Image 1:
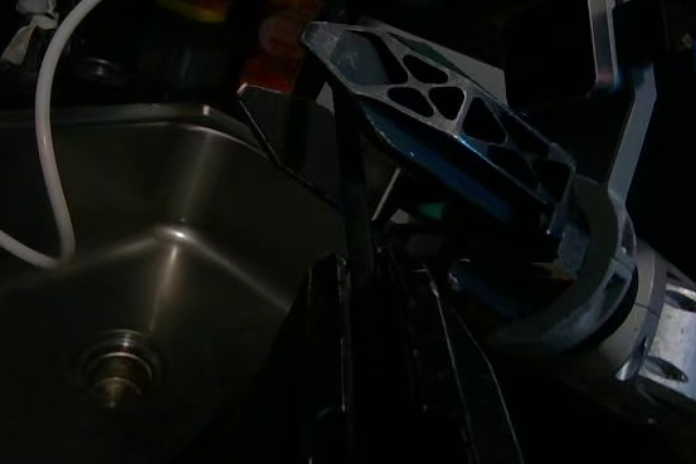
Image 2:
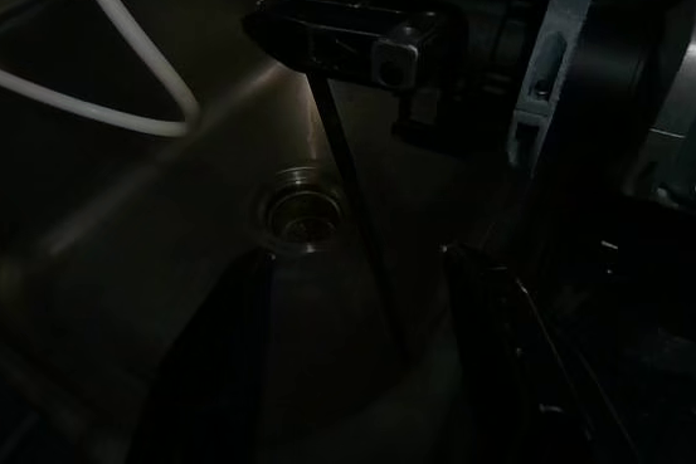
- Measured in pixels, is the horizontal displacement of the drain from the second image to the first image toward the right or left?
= left
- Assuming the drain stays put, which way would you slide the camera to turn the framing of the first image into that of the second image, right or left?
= left
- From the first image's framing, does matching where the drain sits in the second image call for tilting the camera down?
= yes
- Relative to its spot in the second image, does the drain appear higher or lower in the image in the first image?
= lower
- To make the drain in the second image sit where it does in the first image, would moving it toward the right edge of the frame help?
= no
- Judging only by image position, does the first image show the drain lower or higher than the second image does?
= lower
